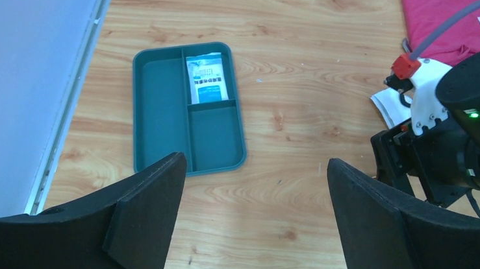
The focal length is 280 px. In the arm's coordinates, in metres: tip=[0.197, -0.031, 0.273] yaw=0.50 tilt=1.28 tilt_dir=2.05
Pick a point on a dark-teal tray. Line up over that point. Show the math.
Dark-teal tray: at (178, 126)
Where the gripper would land: (248, 215)
Offset right in the image ≈ -0.112 m
Offset up in the image ≈ 0.129 m
Image right, in the arm's axes = (cos(yaw), sin(yaw)) = (cos(0.50), sin(0.50)) = (0.878, 0.479)
Image up, in the arm's axes = (-sin(yaw), cos(yaw)) = (-0.479, 0.878)
Move = offset right · image right + offset up · image up = -0.112 · (0.878, 0.479) + 0.129 · (-0.479, 0.878) = (-0.160, 0.060) m
New position = tip + move = (0.197, -0.031) + (-0.160, 0.060) = (0.037, 0.029) m
Distance to move = √((-0.160)² + 0.060²) = 0.171 m
Lined up before moving (within 0.02 m)? 0.171 ≥ 0.02, so no
